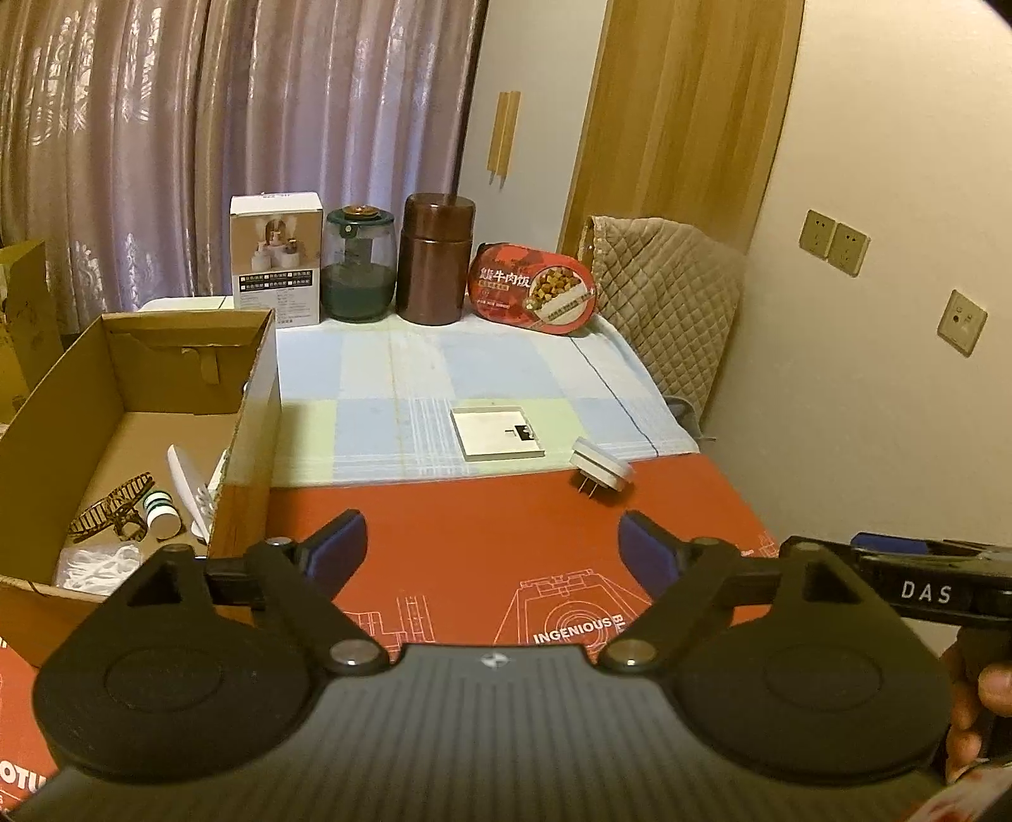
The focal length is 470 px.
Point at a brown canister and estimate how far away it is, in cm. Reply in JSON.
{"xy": [437, 229], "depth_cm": 65.4}
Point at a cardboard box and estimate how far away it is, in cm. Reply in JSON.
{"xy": [276, 232], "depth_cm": 56.1}
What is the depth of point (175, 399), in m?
0.443
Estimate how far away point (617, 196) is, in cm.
80.3
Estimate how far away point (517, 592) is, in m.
0.363
